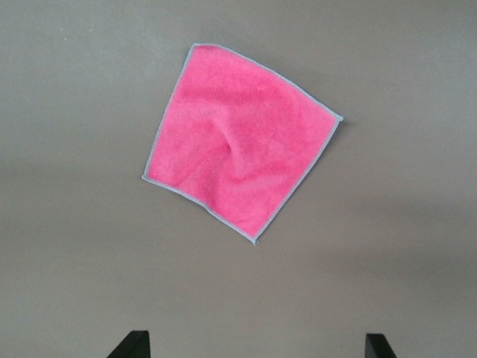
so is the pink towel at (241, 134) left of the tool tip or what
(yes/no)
yes
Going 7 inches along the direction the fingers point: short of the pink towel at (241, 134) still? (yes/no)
yes
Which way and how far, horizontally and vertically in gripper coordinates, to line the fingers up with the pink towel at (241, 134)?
left: 1.9 inches / up: 4.8 inches
